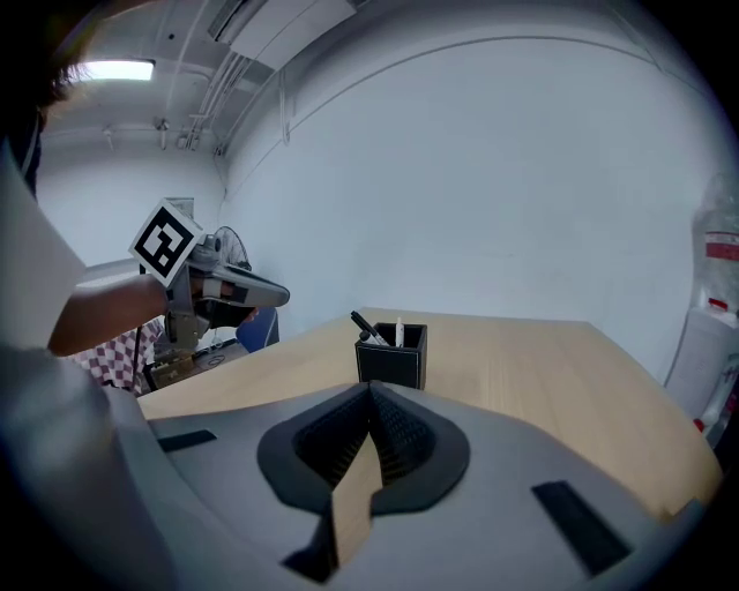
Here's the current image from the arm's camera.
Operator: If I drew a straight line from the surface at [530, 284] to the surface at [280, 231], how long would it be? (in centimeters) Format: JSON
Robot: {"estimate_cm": 153.4}
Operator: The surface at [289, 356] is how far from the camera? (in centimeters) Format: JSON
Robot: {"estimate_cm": 42.4}
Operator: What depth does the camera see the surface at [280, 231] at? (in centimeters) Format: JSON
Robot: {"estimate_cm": 122.0}
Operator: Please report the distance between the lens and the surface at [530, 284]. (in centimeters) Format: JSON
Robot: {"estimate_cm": 49.2}
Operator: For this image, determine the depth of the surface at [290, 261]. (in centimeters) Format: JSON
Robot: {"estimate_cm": 120.5}
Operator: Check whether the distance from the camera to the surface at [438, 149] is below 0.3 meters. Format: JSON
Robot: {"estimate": false}
